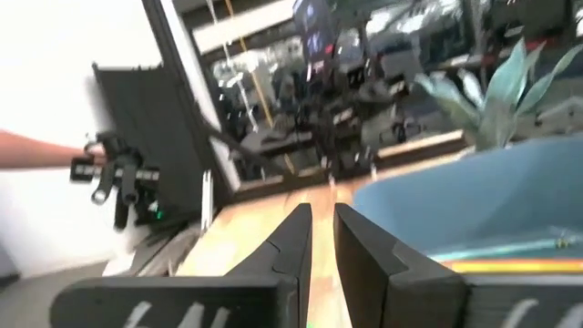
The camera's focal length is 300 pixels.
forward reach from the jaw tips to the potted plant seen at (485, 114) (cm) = 34
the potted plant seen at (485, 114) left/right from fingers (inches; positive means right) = +11
